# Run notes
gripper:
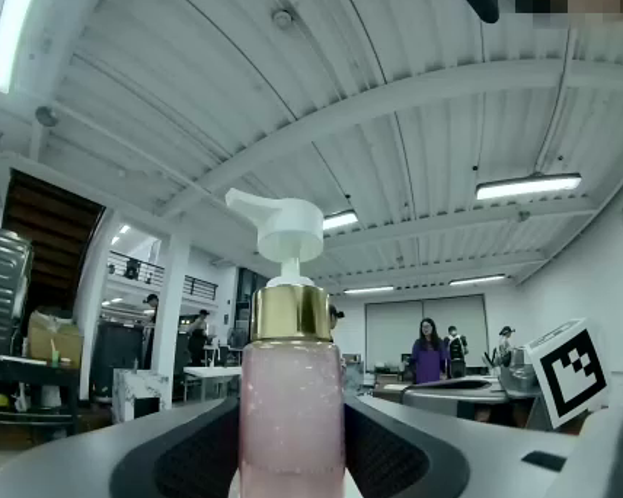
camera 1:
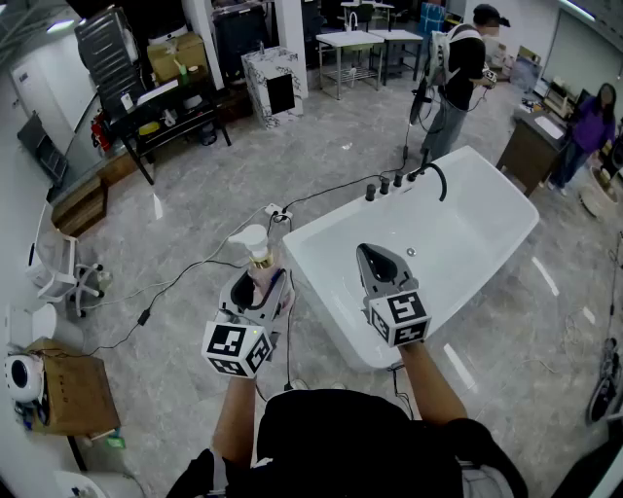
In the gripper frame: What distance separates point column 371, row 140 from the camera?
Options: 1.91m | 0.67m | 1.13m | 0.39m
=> 1.91m
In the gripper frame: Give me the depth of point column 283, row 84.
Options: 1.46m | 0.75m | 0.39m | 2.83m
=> 1.46m
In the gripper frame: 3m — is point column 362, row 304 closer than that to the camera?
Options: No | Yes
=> No
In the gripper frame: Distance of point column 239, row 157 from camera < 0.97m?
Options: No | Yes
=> No
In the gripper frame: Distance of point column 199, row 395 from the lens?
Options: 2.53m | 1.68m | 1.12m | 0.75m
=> 2.53m
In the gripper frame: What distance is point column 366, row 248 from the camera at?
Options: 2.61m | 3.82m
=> 3.82m
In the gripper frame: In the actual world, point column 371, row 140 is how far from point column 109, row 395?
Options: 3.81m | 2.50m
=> 3.81m
